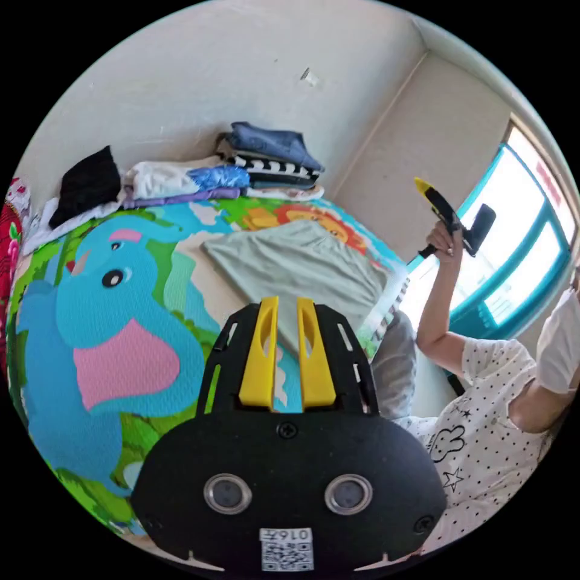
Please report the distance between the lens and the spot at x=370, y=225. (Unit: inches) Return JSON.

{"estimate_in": 69.9}

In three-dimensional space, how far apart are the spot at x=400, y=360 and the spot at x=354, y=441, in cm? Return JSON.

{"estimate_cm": 59.9}

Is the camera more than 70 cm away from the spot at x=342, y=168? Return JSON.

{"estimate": true}

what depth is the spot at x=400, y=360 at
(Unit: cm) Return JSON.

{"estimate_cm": 48.9}

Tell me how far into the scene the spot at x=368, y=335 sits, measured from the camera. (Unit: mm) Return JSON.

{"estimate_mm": 395}

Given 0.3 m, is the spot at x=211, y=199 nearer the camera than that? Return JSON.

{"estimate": false}

